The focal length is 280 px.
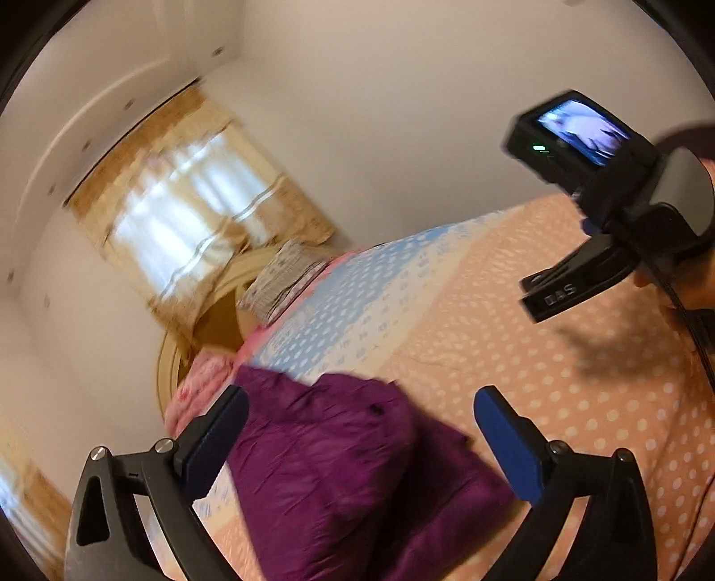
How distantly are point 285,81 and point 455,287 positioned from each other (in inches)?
82.49

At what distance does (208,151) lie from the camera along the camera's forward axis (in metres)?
1.569

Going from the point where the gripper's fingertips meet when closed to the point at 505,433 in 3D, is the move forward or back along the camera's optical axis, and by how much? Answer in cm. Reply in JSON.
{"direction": "back", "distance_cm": 5.4}

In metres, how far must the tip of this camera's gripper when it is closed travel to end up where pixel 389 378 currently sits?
0.283

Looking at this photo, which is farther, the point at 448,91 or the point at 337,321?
the point at 448,91

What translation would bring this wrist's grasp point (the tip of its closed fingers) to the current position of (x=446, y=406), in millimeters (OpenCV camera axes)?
(94, 73, 145)

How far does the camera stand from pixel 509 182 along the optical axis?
3.817ft

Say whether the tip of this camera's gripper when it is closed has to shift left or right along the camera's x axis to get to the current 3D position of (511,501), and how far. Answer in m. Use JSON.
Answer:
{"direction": "right", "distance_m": 0.109}

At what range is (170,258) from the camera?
1520mm

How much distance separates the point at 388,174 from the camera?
5.848 ft

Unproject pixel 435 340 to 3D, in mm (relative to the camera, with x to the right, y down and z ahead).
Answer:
(109, 50, 391)

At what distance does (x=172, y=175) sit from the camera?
1474 millimetres

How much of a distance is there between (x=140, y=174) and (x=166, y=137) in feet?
1.142

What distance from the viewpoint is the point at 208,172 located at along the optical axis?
1.600 meters

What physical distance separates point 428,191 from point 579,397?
1725 mm

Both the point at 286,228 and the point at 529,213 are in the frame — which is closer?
the point at 529,213

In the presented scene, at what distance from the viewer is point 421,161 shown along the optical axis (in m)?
1.483

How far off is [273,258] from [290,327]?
0.790 meters

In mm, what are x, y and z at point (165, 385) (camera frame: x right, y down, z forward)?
(-1410, 571, 1565)

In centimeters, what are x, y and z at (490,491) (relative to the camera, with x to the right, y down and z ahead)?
(9.4, 13.3, 14.9)

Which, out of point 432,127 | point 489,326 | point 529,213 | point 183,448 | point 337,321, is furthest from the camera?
point 432,127

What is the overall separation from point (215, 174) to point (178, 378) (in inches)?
58.08

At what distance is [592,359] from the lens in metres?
0.175

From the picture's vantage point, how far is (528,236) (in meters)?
0.394

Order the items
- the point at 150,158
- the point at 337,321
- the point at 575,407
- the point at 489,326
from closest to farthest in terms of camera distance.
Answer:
the point at 575,407 < the point at 489,326 < the point at 337,321 < the point at 150,158

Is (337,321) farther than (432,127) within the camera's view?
No

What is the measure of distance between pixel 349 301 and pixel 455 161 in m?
1.073
